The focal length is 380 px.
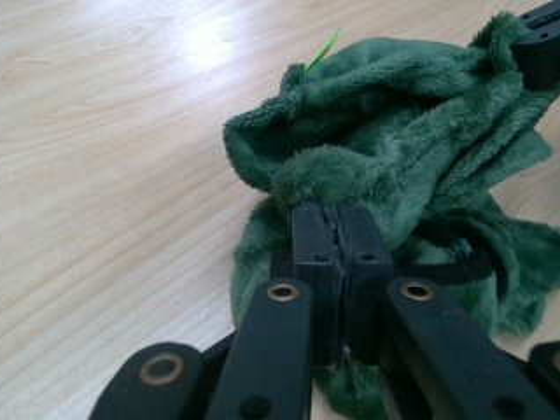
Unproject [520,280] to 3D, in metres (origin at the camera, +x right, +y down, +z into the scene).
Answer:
(0.117, 0.034, 0.180)

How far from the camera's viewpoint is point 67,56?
0.903 feet

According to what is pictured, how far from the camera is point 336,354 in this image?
0.269 ft

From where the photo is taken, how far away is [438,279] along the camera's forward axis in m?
0.159

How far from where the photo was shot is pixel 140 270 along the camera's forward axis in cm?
19.5

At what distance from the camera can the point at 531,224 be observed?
189 millimetres

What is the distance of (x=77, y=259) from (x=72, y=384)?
60 mm

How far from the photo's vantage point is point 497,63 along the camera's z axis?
149 mm

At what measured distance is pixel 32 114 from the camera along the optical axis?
0.244m

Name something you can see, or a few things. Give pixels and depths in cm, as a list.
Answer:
- cloth (394, 149): 12.6 cm

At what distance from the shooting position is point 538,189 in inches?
9.71

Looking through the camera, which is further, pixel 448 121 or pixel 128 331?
pixel 128 331

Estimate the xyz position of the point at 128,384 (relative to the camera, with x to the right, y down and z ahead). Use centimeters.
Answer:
(-2.2, 2.5, 5.5)

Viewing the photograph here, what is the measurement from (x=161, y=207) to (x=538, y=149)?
0.611ft

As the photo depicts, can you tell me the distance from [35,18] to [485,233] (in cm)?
34.6

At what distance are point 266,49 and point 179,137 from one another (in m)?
0.110

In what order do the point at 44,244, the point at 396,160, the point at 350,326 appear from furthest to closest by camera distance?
1. the point at 44,244
2. the point at 396,160
3. the point at 350,326

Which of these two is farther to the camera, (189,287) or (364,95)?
(189,287)
